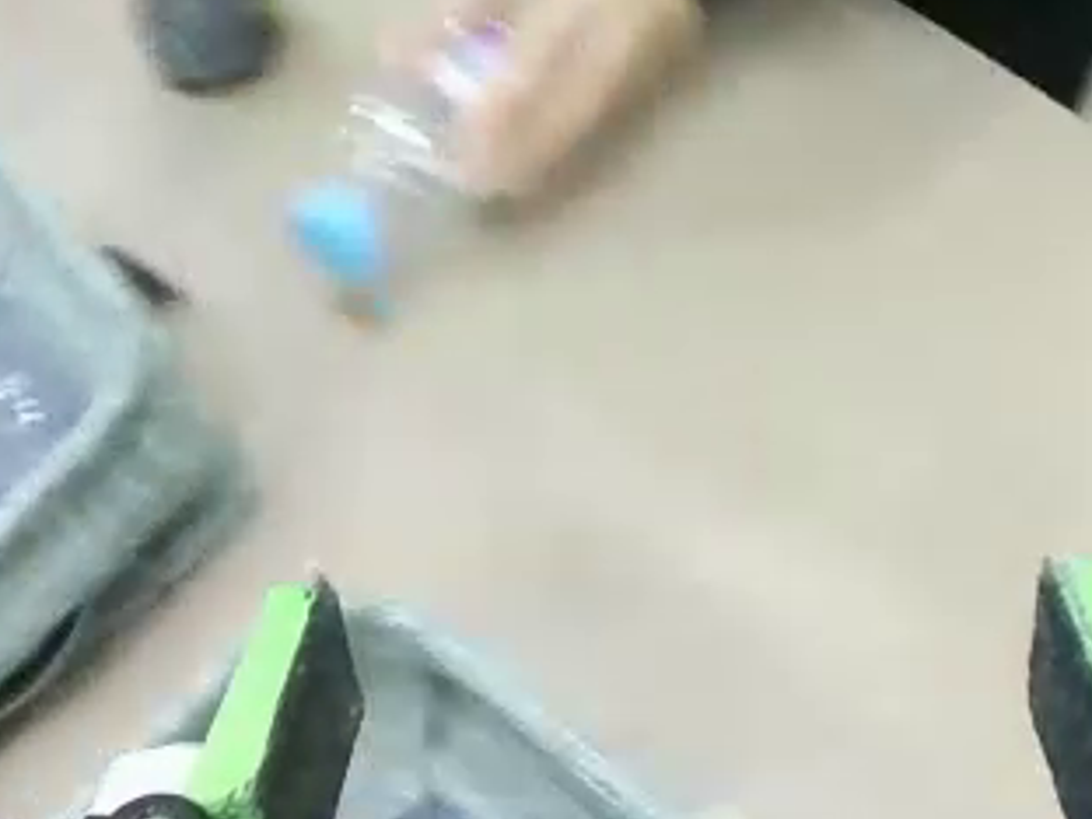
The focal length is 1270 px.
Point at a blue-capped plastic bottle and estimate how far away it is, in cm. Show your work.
Location: (369, 218)
Edge pixels: (316, 260), (501, 59)
Apparent size = sqrt((501 - 316)**2 + (260 - 59)**2) = 273 px
Real size ~ 9.6 cm
Distance = focal length * real size / apparent size = 1270 * 9.6 / 273 = 44.7 cm
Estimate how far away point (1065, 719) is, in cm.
12.4
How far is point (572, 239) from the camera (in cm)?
47.1
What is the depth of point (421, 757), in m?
0.352
